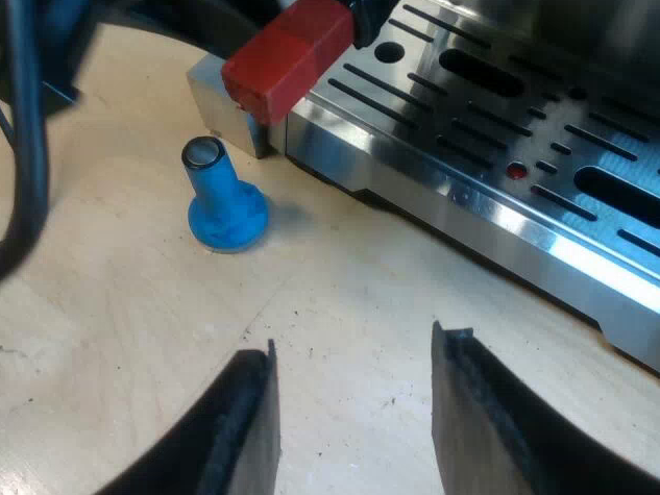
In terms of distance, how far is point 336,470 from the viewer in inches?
12.76

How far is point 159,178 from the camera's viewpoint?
1.435ft

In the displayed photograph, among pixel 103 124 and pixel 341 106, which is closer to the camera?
pixel 341 106

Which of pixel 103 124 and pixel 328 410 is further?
pixel 103 124

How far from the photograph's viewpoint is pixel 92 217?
42.5 centimetres

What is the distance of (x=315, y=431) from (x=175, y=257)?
0.144 meters

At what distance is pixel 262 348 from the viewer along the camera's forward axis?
0.364m

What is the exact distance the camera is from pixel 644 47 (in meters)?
0.352

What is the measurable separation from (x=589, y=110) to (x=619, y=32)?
4.6 centimetres

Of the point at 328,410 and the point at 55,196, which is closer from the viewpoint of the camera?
the point at 328,410

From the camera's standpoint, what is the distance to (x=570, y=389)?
334mm

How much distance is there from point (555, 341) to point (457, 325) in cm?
5.3

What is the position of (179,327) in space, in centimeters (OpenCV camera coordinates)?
(-8.8, 4.7, 37.6)

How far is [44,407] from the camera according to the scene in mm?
357

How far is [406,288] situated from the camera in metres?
0.375

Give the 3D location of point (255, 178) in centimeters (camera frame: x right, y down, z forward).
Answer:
(-5.0, -4.6, 43.0)

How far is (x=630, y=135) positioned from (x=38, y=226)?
366mm

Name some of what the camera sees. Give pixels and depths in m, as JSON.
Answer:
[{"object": "drip tray", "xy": [487, 122], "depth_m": 0.359}, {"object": "wooden table", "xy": [341, 289], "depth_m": 0.379}, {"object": "blue tamper", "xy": [224, 200], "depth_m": 0.366}]
